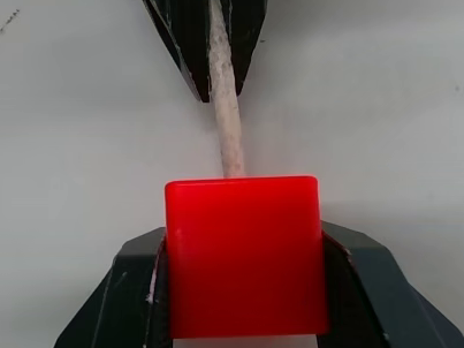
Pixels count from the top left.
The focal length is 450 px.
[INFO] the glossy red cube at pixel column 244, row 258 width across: 2.8cm
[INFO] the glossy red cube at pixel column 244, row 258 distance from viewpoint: 8.0cm
